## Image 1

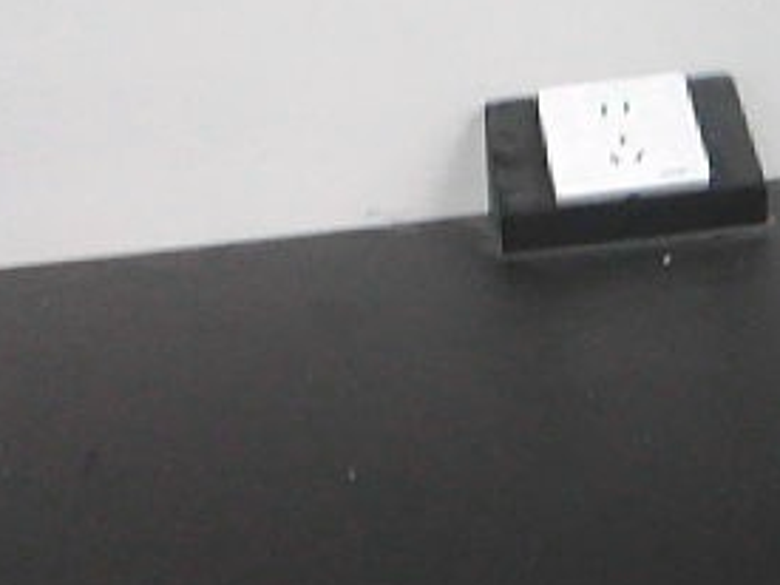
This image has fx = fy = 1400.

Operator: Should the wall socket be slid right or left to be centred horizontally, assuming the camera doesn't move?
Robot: Left.
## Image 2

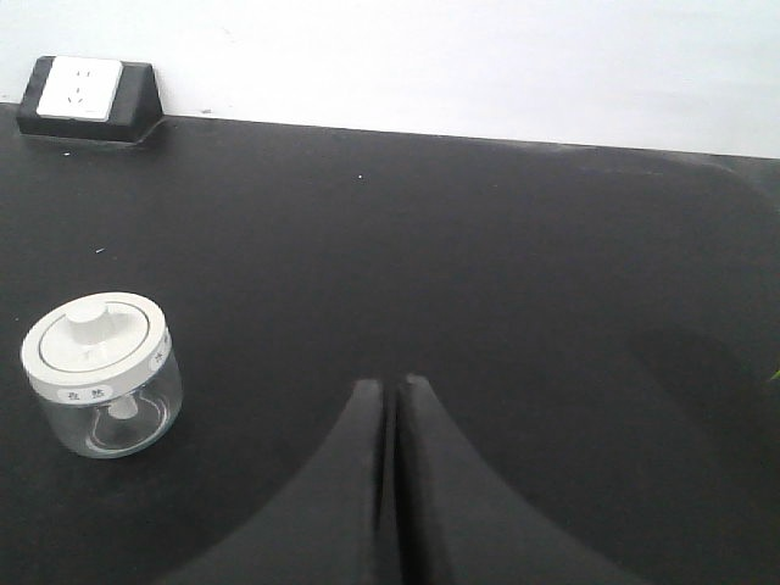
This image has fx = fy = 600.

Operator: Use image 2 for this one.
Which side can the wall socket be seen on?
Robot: Left.
